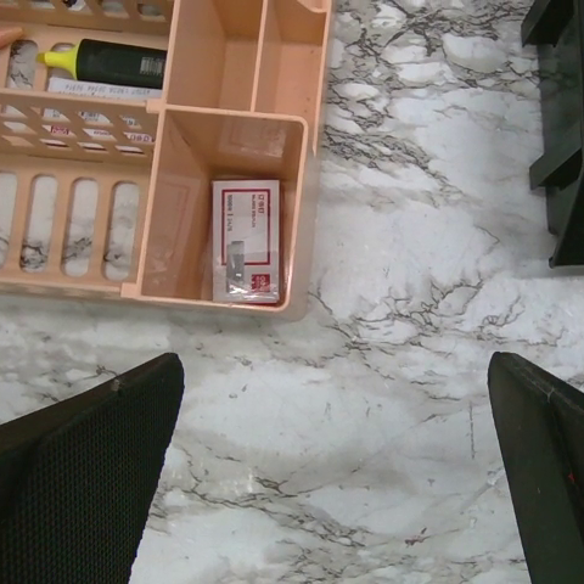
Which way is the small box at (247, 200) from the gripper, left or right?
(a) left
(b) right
(a)
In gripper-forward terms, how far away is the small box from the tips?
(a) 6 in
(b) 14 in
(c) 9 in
(a)
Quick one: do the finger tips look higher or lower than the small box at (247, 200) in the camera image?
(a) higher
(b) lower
(b)
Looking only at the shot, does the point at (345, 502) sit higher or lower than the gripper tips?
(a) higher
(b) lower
(b)
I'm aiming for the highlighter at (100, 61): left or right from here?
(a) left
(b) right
(a)
